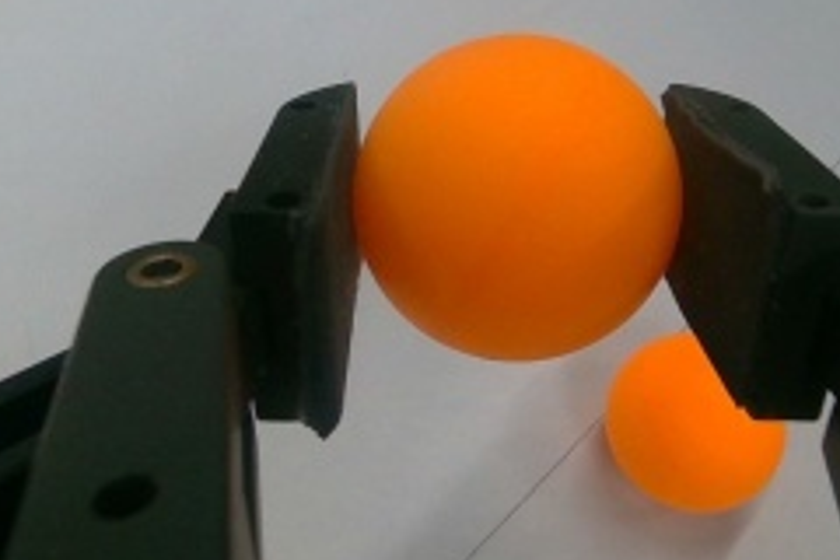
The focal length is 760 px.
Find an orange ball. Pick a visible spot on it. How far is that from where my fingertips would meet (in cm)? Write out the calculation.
Where the fingertips would meet: pixel (495, 181), depth ≈ 10.8 cm
Orange ball: pixel (694, 449), depth ≈ 15.9 cm
Forward = object depth - fingertip depth = 15.9 - 10.8 = 5.1 cm
Right of the fingertips ≈ 4.4 cm
Down from the fingertips ≈ 5.4 cm
Total distance = √(forward² + right² + down²) = √(5.1² + 4.4² + 5.4²) = 8.6 cm
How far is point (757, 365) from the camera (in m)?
0.086
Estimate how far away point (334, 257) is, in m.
0.089
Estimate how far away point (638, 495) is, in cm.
18.5
